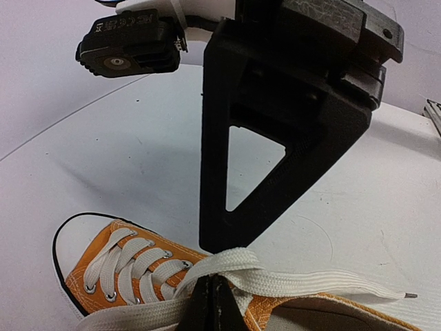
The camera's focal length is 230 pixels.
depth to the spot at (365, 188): 22.5 centimetres.
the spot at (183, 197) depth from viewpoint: 23.3 centimetres.
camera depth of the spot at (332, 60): 6.6 centimetres.
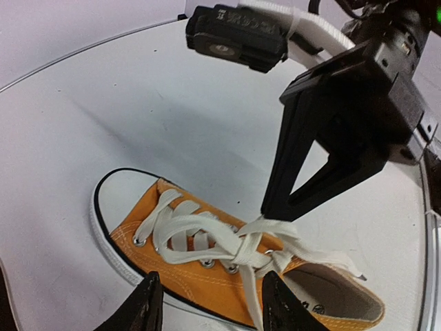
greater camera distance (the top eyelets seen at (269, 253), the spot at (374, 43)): The top eyelets seen at (269, 253).
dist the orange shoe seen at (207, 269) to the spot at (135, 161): 14.8 centimetres.
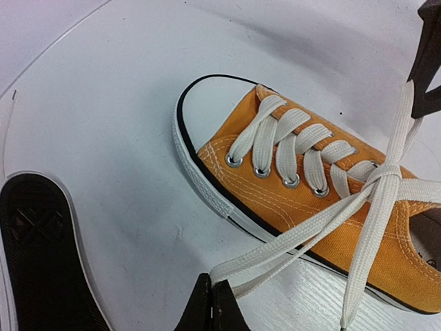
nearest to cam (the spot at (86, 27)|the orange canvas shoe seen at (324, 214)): The orange canvas shoe seen at (324, 214).
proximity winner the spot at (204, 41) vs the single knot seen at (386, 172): The single knot seen at (386, 172).
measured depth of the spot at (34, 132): 21.9 centimetres.
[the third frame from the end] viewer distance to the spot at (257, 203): 8.7 centimetres.
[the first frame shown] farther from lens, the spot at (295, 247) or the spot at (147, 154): The spot at (147, 154).
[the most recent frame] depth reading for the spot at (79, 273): 13.8 centimetres.
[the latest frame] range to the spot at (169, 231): 16.0 centimetres.
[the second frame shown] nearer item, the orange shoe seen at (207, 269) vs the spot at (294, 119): The spot at (294, 119).
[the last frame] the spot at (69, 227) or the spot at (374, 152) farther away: The spot at (69, 227).
